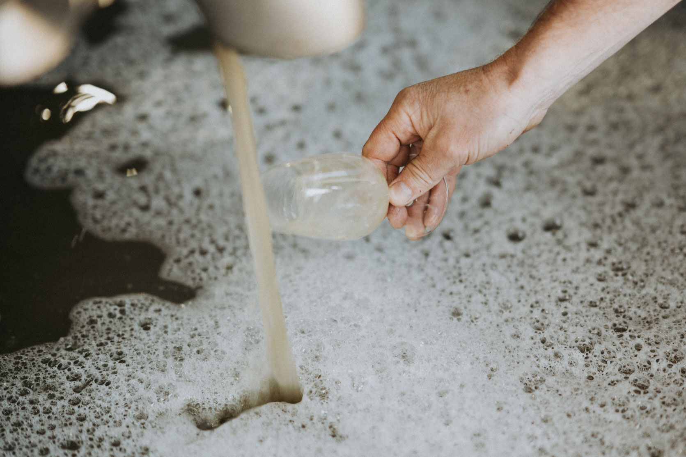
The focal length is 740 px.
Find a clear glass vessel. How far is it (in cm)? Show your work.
Position in the image: (326, 196)
Opposite edges: (266, 197), (387, 196)
Apparent size = sqrt((387 - 266)^2 + (197 - 196)^2) = 121 px
True size ≈ 9.5 cm
Distance from the camera = focal length * true size / apparent size = 740 * 9.5 / 121 = 58.1 cm
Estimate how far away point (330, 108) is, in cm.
81.9
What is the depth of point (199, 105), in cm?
82.5
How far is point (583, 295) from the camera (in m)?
0.642
